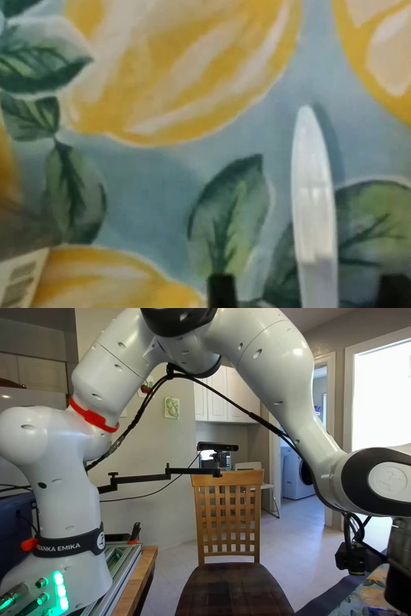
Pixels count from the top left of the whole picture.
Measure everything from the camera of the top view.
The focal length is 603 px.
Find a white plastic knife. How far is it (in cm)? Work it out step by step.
Position in the image: (316, 247)
Endpoints: (297, 277), (338, 275)
Size in pixels = √((338 - 297)² + (277 - 275)²) = 41 px
True size ≈ 1.1 cm
Distance from the camera = focal length · true size / size in pixels = 603 · 1.1 / 41 = 16.2 cm
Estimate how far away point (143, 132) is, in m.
0.179
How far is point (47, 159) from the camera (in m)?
0.190
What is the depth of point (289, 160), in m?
0.167
